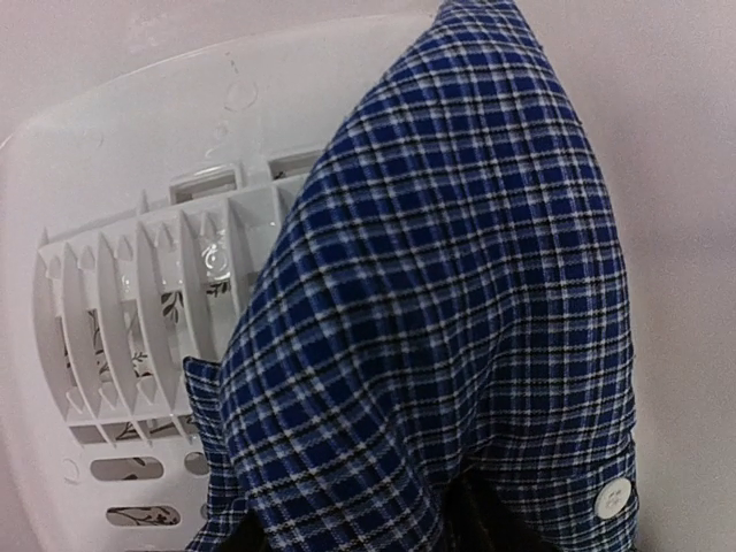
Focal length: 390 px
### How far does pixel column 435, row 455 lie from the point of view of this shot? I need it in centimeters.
6.9 cm.

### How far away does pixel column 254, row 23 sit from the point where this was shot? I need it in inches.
Somewhere near 5.4 in.

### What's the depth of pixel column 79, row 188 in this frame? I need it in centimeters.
Somewhere near 12.8 cm.

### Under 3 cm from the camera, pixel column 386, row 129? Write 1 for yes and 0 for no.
0

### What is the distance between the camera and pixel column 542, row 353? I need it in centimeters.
7.2 cm or so.

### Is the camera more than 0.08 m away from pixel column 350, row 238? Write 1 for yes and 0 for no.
0

